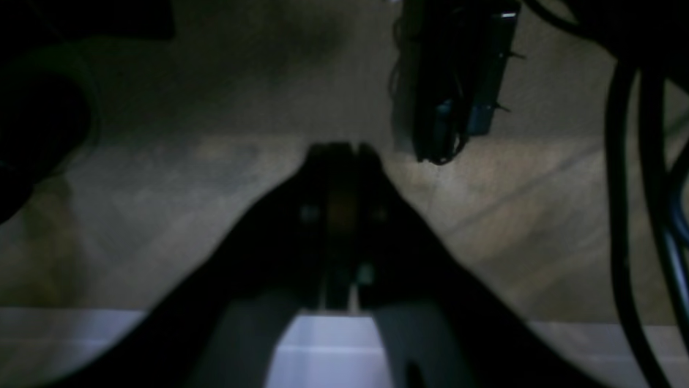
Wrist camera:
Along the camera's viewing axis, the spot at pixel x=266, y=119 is 13.6 in out.
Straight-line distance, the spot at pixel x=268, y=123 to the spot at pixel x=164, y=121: 3.7 in.
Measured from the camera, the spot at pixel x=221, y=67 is 12.5 in away.
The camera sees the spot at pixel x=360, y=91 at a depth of 12.9 in.
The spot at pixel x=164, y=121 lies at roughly 13.7 in from the camera.
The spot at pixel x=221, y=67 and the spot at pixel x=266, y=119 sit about 2.2 in from each other.
